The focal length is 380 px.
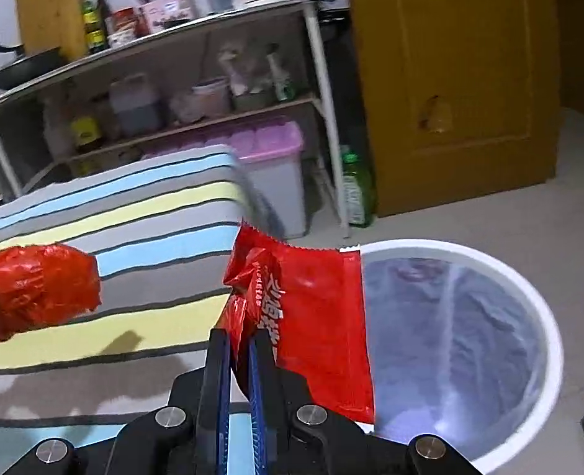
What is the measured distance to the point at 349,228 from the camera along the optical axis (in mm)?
1202

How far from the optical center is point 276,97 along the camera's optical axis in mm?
1221

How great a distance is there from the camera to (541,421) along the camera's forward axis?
0.595 feet

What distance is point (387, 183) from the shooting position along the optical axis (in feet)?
3.94

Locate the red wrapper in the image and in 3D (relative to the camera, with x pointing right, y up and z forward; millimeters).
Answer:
(312, 320), at (8, -31, 143)

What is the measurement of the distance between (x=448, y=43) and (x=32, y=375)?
1.23 m

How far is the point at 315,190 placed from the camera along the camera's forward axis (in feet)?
4.83

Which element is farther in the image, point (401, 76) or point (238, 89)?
point (238, 89)

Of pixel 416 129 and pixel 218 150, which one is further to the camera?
pixel 416 129

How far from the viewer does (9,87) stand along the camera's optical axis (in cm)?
92.5

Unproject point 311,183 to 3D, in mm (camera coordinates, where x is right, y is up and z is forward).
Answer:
(78, 213, 1512)

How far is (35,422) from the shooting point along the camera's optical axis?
18.5 cm

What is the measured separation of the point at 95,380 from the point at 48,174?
4.170 feet

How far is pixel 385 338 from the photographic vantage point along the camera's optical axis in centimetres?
39.4

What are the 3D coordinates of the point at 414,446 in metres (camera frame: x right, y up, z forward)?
(0.027, -0.043, 0.069)

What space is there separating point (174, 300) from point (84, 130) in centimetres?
119.1

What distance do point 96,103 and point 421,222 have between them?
3.945 ft

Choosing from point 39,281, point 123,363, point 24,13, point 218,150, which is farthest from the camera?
point 24,13
